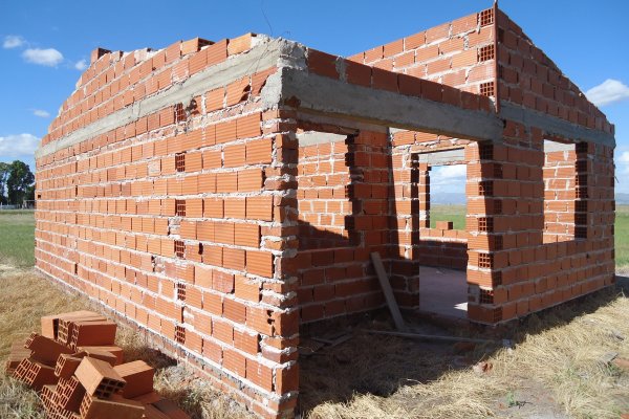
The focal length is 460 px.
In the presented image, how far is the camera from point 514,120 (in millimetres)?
5590

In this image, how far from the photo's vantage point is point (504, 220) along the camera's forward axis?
5.39 m

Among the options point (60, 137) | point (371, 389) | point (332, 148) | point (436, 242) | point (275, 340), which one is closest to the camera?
point (275, 340)

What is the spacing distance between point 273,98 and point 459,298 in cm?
497

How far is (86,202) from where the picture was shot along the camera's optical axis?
6.47 m

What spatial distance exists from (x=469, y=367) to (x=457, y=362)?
14 cm

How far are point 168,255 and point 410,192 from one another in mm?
3173

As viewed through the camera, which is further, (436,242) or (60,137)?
(436,242)

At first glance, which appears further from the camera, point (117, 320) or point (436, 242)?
point (436, 242)

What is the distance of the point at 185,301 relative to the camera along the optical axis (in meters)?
4.26

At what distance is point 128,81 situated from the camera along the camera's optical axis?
5.45m

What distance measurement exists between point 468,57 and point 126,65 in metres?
4.16

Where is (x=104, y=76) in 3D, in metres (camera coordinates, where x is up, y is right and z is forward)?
(1.79, -2.84, 6.19)

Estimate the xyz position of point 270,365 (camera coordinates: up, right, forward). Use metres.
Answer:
(-1.12, -0.31, 3.28)

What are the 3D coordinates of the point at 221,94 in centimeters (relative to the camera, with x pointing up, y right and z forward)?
(96, -77, 382)

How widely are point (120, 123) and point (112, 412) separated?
12.0 feet

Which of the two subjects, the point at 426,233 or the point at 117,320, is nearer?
the point at 117,320

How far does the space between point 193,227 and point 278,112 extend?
4.88 ft

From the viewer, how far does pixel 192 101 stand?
4195 mm

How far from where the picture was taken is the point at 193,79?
4219 millimetres

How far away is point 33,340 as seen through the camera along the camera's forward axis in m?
3.72

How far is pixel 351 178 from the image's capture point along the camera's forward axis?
232 inches

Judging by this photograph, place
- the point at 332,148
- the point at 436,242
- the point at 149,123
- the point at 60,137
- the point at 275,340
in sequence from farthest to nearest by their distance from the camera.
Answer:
1. the point at 436,242
2. the point at 60,137
3. the point at 332,148
4. the point at 149,123
5. the point at 275,340
